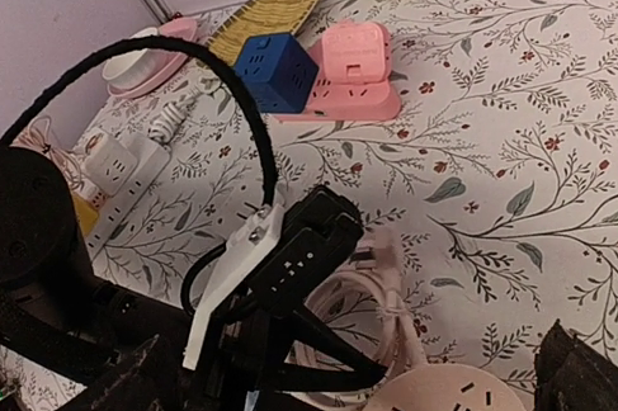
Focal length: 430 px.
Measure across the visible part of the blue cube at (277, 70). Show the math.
Actual size ≈ 8.8 cm
Opposite edges: (256, 36), (302, 110)
Size in pixels = sqrt((302 - 256)^2 + (110 - 36)^2) = 87 px
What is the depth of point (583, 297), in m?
0.245
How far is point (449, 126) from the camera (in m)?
0.382
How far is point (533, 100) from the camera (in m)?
0.363
